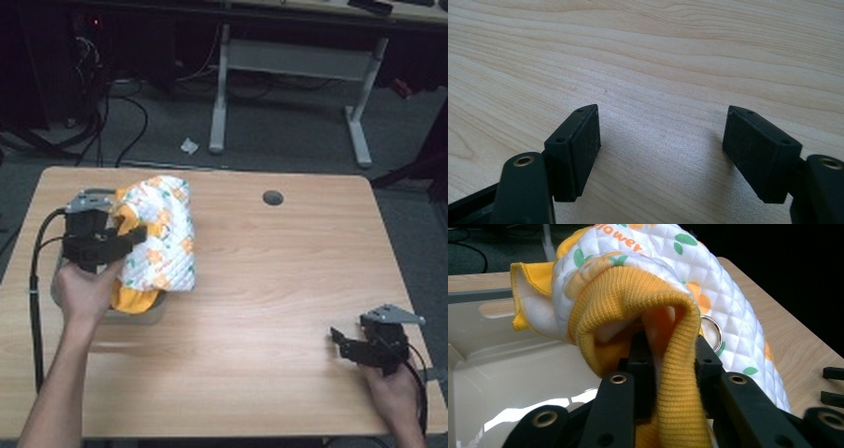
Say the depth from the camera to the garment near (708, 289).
Roughly 10.9 cm.
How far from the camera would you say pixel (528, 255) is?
Roughly 137.3 cm.
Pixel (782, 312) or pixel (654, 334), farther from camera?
Pixel (782, 312).
